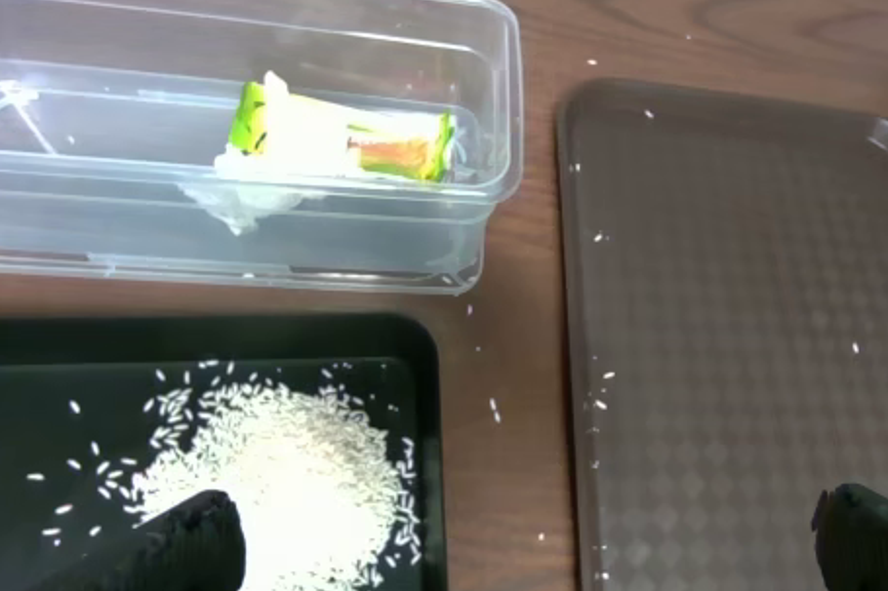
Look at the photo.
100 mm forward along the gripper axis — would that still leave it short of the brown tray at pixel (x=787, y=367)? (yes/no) Yes
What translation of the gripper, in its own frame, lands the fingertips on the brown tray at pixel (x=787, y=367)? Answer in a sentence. The gripper should go 166 mm right, 144 mm down and 269 mm forward.
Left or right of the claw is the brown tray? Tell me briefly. The brown tray lies to the gripper's right.
